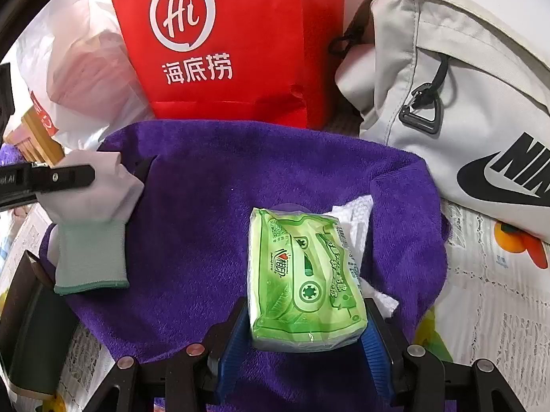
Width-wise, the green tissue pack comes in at 51 mm.
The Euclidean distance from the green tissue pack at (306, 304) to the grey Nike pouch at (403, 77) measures 178 mm.
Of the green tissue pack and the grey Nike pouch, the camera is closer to the green tissue pack.
